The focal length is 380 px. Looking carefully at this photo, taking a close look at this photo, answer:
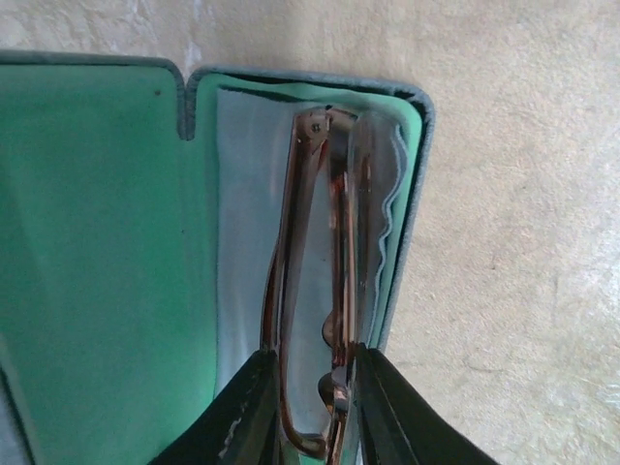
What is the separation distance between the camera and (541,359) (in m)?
0.119

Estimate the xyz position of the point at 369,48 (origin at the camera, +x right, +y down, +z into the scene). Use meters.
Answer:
(0.015, -0.049, 0.100)

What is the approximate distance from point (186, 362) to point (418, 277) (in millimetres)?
86

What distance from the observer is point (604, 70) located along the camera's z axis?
8.6 centimetres

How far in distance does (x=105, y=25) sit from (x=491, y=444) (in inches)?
7.83

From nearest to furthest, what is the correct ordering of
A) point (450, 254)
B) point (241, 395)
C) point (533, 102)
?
point (241, 395), point (533, 102), point (450, 254)

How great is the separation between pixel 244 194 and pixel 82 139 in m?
0.050

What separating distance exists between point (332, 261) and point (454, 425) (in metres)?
0.085

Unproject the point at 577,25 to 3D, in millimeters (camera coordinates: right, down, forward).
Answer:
(60, -47, 84)

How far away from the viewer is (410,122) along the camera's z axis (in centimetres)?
8.7

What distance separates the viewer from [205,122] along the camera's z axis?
108 millimetres

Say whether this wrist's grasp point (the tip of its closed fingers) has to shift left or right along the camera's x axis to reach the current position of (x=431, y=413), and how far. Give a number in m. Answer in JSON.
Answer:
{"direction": "right", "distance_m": 0.018}

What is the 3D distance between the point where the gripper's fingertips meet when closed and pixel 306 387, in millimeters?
48

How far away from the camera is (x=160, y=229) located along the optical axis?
0.349 feet

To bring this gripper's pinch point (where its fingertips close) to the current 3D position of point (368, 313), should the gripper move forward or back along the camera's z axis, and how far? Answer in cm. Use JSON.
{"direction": "forward", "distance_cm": 2.0}

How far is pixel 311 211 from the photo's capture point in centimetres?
11.2

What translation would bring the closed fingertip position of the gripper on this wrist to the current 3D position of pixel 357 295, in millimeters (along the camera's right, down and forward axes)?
(13, -15, 17)

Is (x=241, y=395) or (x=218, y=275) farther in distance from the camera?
(x=218, y=275)

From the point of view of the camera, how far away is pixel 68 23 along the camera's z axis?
0.126 metres

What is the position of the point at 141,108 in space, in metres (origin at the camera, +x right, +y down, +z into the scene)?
(-0.041, -0.030, 0.091)

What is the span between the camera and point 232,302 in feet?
0.451

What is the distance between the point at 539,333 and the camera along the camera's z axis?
0.116 m

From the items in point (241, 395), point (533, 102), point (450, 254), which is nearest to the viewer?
point (241, 395)

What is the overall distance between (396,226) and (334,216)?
0.017 metres

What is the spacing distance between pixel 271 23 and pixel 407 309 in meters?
0.098

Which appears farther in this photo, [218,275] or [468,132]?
[218,275]

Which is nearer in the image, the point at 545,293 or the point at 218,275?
the point at 545,293
